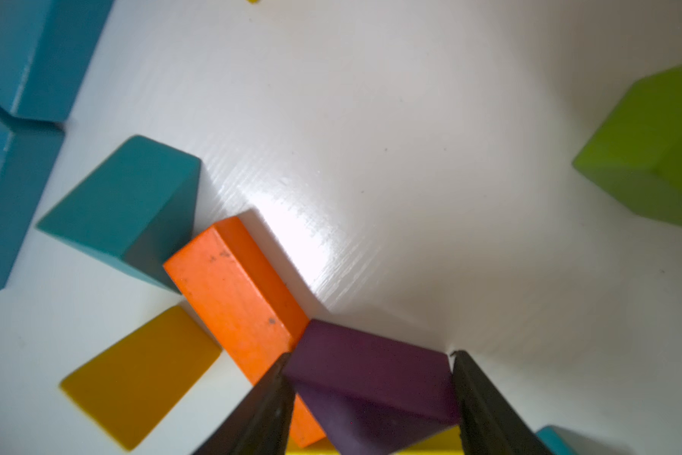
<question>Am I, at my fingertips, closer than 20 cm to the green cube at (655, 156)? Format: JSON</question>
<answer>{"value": true}</answer>
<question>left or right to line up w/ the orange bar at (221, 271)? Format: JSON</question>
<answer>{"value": "left"}</answer>
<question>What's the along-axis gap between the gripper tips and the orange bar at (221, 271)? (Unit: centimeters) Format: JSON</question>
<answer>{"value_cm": 1.3}</answer>
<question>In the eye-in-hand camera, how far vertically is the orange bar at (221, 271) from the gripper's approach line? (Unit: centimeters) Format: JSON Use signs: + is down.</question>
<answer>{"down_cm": -3.1}</answer>
